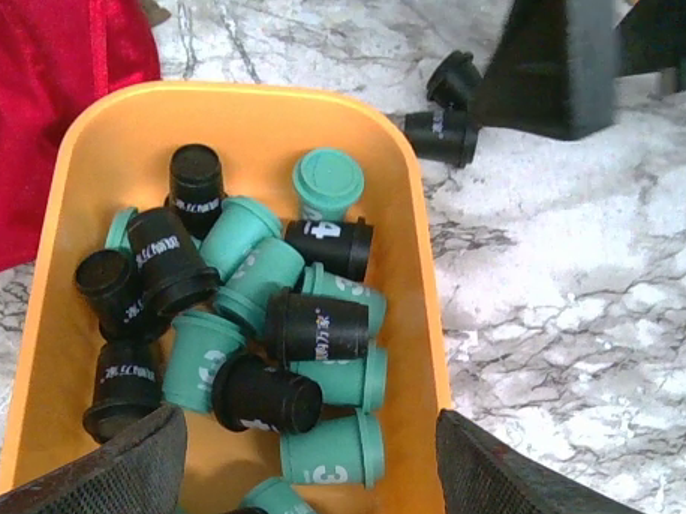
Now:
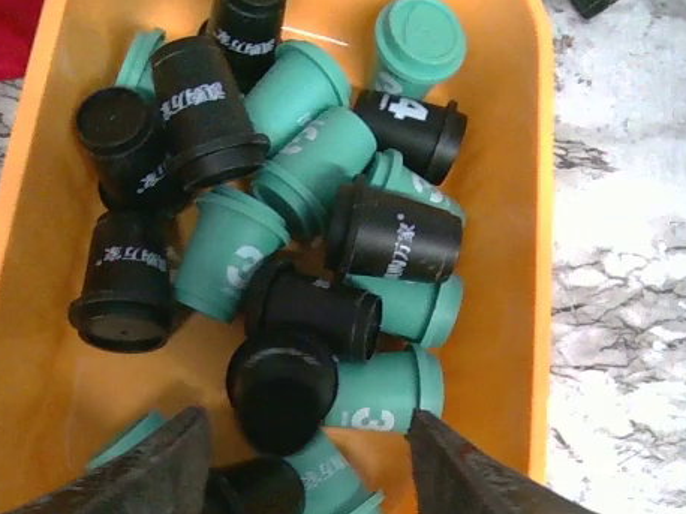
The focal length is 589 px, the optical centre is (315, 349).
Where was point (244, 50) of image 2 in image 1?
[197, 209]
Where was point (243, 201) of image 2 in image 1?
[205, 318]
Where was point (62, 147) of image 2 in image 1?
[67, 299]
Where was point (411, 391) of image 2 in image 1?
[356, 448]
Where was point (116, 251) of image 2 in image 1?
[113, 369]
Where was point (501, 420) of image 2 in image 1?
[425, 450]
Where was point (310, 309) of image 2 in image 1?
[264, 389]
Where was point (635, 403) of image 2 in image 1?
[573, 429]
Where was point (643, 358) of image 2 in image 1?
[572, 390]
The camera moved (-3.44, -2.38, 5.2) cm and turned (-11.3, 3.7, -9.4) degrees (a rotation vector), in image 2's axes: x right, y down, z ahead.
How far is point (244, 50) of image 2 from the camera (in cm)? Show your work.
Same point in image 1: (197, 209)
Lens distortion: small
Without the rotation = (197, 209) rotated by (11.3, -3.7, 9.4) degrees = (183, 53)
Parallax in x = 183 - 244 = -61 px
Pixels from centre = 183 - 315 = -132 px
Depth = (focal length · move right - pixels from centre · move ahead) / parallax = (589 · (-3.44) - (-132) · 5.2) / (-61) = (-2026.16 - (-686.4)) / (-61) = -1339.76 / (-61) = 22.0 cm
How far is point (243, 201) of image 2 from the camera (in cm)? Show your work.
Same point in image 1: (205, 318)
Lens distortion: small
Without the rotation = (205, 318) rotated by (11.3, -3.7, 9.4) degrees = (177, 176)
Parallax in x = 177 - 243 = -66 px
Pixels from centre = 177 - 315 = -138 px
Depth = (focal length · move right - pixels from centre · move ahead) / parallax = (589 · (-3.44) - (-138) · 5.2) / (-66) = (-2026.16 - (-717.6)) / (-66) = -1308.56 / (-66) = 19.8 cm
